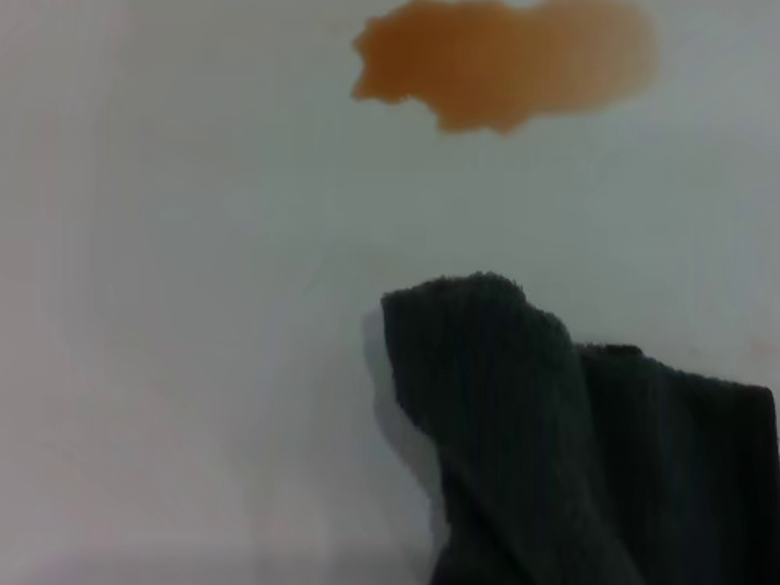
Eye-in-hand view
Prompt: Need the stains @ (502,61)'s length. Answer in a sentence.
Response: Measured along its longest side, the stains @ (502,61) is about 0.079 m.

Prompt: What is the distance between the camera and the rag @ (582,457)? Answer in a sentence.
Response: Looking through the camera, the rag @ (582,457) is about 0.196 m away.

